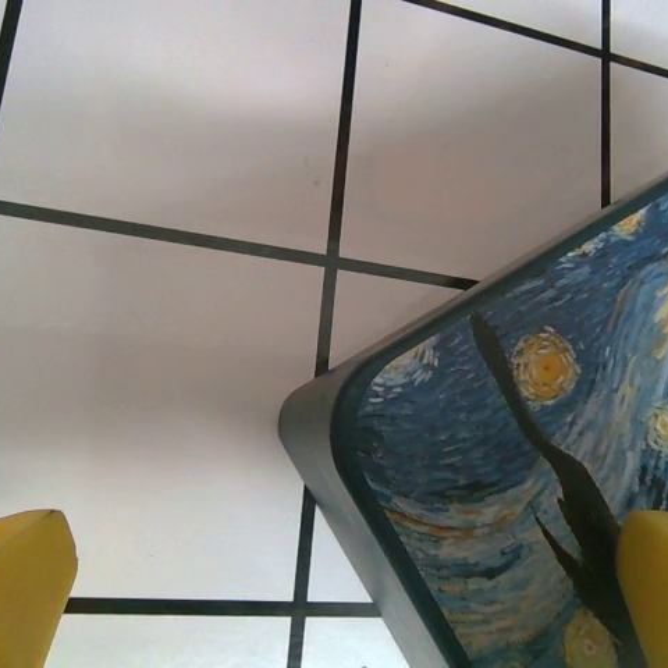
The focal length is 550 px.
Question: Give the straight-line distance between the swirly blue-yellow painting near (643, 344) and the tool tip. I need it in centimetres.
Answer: 6 cm.

